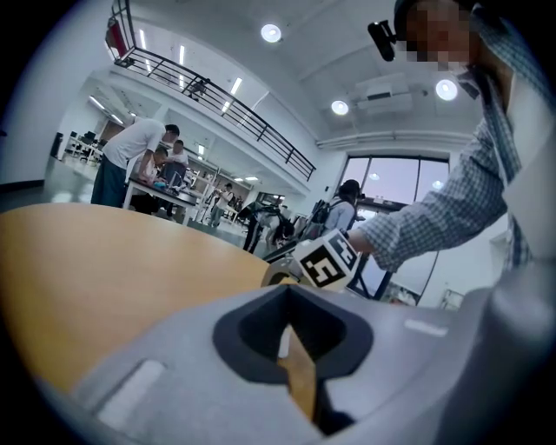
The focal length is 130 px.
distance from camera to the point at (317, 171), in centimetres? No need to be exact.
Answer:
About 418 centimetres.
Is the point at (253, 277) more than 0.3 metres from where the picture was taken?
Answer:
yes
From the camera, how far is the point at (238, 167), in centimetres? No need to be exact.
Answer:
Estimated at 403 centimetres.
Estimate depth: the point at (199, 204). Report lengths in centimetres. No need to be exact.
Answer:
Roughly 319 centimetres.
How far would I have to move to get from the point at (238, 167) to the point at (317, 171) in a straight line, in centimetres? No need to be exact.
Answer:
Best guess: 263 centimetres.
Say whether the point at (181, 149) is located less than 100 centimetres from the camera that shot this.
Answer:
no
